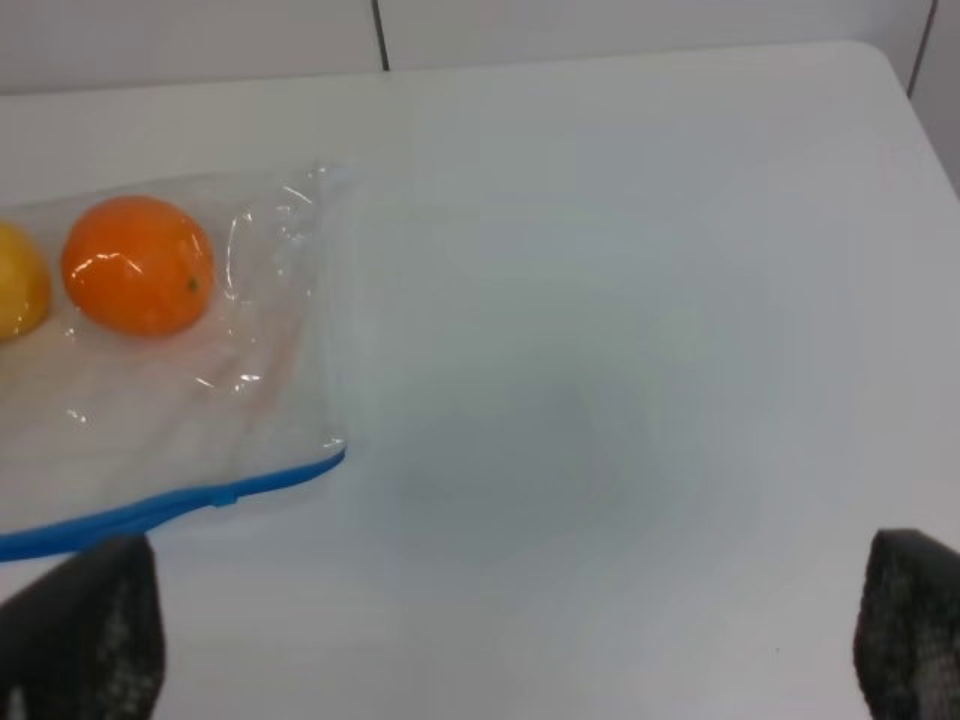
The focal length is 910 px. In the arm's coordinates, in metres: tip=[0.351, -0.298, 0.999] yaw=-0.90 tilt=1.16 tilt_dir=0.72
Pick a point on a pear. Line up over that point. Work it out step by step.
Pear: at (17, 300)
Spot straight below the gripper: below the image
Offset right in the image ≈ -0.259 m
Offset up in the image ≈ 0.299 m
Image right, in the arm's axes = (cos(yaw), sin(yaw)) = (cos(-0.90), sin(-0.90)) = (0.622, -0.783)
Image up, in the arm's axes = (-sin(yaw), cos(yaw)) = (0.783, 0.622)
Move = offset right × image right + offset up × image up = -0.259 × (0.622, -0.783) + 0.299 × (0.783, 0.622) = (0.073, 0.389) m
Target = tip + move = (0.351, -0.298) + (0.073, 0.389) = (0.424, 0.091) m
Distance to move = √(0.073² + 0.389²) = 0.396 m
Lined up before the move (within 0.02 m)? 0.396 ≥ 0.02, so no
